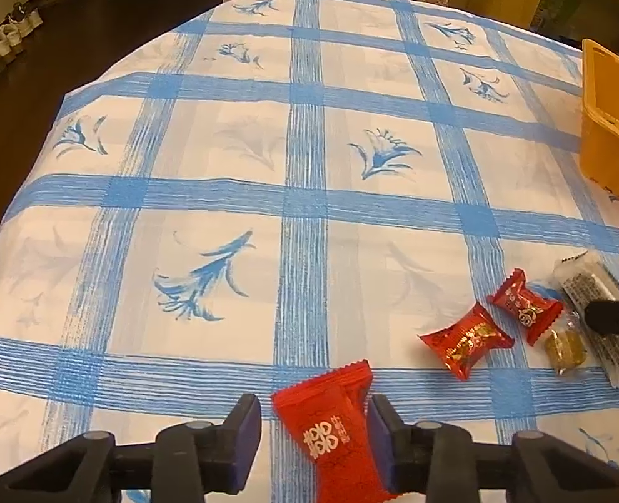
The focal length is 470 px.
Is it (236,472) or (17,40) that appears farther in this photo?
(17,40)

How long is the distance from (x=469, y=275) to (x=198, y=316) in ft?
0.518

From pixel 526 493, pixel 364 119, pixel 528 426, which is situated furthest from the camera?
pixel 364 119

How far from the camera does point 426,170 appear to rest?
1.050 ft

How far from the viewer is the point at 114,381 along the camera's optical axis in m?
0.205

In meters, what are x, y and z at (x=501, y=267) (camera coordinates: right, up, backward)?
(0.120, -0.008, -0.275)

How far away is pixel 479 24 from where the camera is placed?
51.3cm

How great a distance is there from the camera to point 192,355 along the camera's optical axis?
0.218 meters

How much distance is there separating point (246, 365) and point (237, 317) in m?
0.027

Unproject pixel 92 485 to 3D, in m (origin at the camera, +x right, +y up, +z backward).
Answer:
(-0.039, -0.041, -0.069)

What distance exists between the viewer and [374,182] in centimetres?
30.5

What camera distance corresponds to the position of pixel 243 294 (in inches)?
9.53

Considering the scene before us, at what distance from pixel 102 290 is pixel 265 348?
94 mm

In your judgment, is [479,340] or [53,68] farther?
[53,68]

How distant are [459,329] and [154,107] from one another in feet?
0.874

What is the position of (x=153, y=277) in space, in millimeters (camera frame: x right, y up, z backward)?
(-84, -13, -242)

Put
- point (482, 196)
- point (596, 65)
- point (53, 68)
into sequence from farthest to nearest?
point (53, 68) > point (596, 65) > point (482, 196)

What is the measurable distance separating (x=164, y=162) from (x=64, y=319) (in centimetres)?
12.5

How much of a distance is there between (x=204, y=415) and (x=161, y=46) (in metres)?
0.339

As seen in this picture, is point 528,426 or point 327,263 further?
point 327,263

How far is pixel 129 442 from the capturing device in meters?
0.187

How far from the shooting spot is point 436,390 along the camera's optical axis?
22.1 cm

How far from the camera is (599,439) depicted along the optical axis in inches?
8.26
